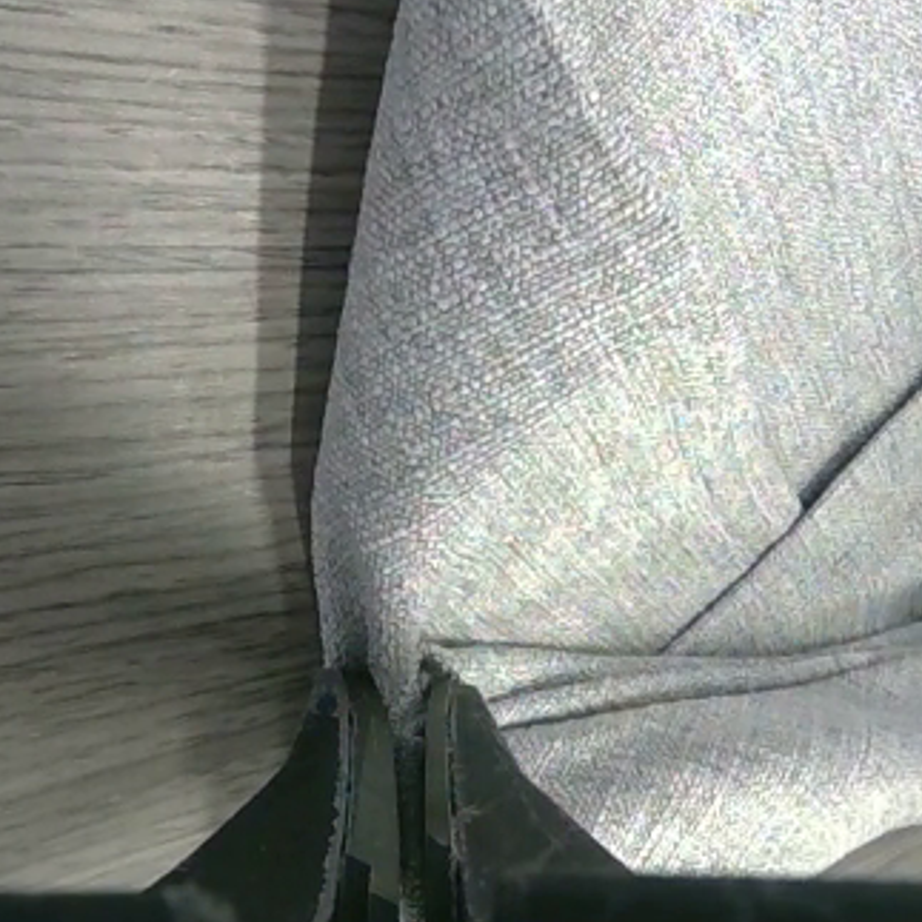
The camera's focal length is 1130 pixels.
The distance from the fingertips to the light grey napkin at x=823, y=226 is 10 cm.
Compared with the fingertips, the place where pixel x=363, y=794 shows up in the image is lower.
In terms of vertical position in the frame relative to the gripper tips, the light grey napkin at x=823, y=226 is further up.
